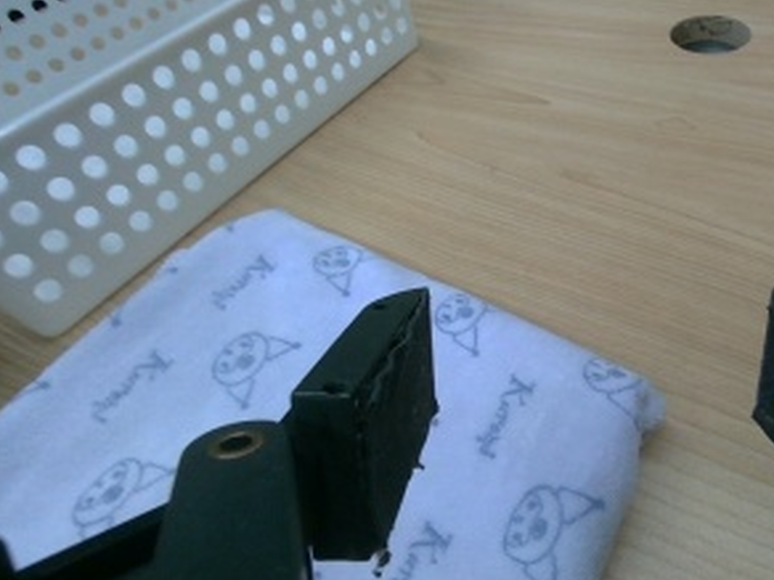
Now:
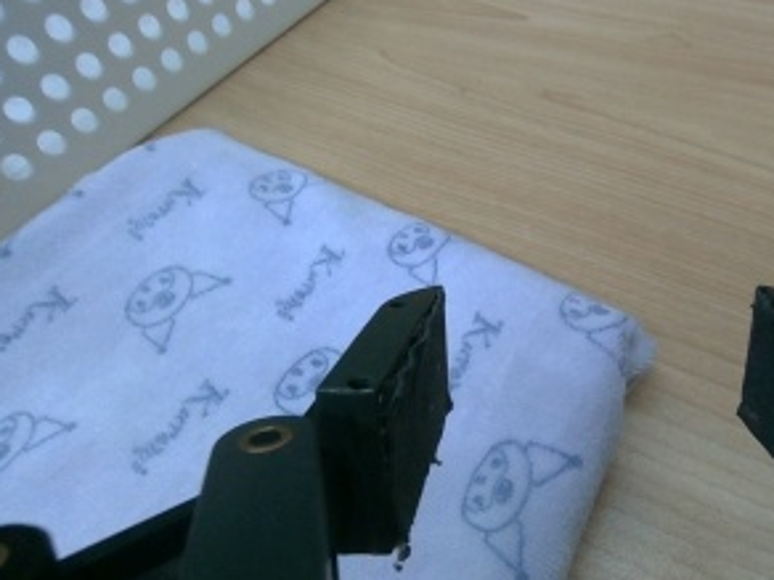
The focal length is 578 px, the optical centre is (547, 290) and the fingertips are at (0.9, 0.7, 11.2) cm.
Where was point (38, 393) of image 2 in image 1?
[143, 442]
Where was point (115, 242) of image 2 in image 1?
[202, 311]
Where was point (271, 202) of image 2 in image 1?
[332, 276]
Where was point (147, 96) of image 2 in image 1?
[218, 177]
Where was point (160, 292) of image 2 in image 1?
[241, 355]
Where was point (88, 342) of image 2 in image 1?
[183, 399]
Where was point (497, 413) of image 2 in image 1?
[532, 462]
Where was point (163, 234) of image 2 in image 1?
[241, 304]
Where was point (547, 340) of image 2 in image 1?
[573, 399]
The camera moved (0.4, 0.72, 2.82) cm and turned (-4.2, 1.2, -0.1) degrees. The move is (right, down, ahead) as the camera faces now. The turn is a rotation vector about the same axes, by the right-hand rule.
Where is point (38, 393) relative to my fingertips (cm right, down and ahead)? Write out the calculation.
In image 1: (143, 442)
Lens distortion: small
With the camera's turn undone = (143, 442) rotated by (4.2, -1.2, 0.1) degrees = (131, 399)
Disparity in x = 131 - 38 = 93 px
Pixels from centre = 131 - 547 = -416 px
Depth = (focal length * move right - pixels from centre * move ahead) / disparity = (578 * 0.4 - (-416) * 2.82) / 93 = (231.2 - (-1173.12)) / 93 = 1404.32 / 93 = 15.1 cm
Right of the camera = (x - centre x) * depth / focal length = (38 - 547) * 15.1 / 578 = -13.3 cm
Down from the camera = (y - centre y) * depth / focal length = (393 - 290) * 15.1 / 578 = 2.7 cm
From the fingertips = (right, down, depth) - fingertips = (-13.3, 2.7, 15.1) - (0.9, 0.7, 11.2) = (-14.2, 2.0, 3.9) cm
Is that point where the fingertips would close? no
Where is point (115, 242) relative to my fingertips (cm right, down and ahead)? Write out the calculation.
In image 1: (202, 311)
Lens distortion: small
With the camera's turn undone = (202, 311) rotated by (4.2, -1.2, 0.1) degrees = (185, 268)
Disparity in x = 185 - 115 = 70 px
Pixels from centre = 185 - 547 = -362 px
Depth = (focal length * move right - pixels from centre * move ahead) / disparity = (578 * 0.4 - (-362) * 2.82) / 70 = (231.2 - (-1020.84)) / 70 = 1252.04 / 70 = 17.9 cm
Right of the camera = (x - centre x) * depth / focal length = (115 - 547) * 17.9 / 578 = -13.4 cm
Down from the camera = (y - centre y) * depth / focal length = (242 - 290) * 17.9 / 578 = -1.5 cm
From the fingertips = (right, down, depth) - fingertips = (-13.4, -1.5, 17.9) - (0.9, 0.7, 11.2) = (-14.3, -2.2, 6.7) cm
Is that point where the fingertips would close? no
